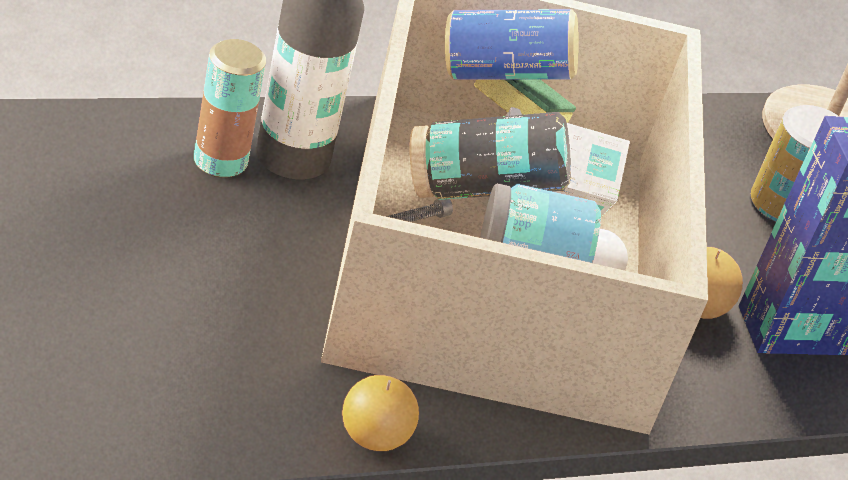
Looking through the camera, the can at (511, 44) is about 165 cm away.
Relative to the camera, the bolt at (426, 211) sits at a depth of 170 cm.
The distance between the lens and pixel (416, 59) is 179 cm.
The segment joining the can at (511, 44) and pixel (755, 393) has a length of 40 cm.
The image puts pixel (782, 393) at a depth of 164 cm.
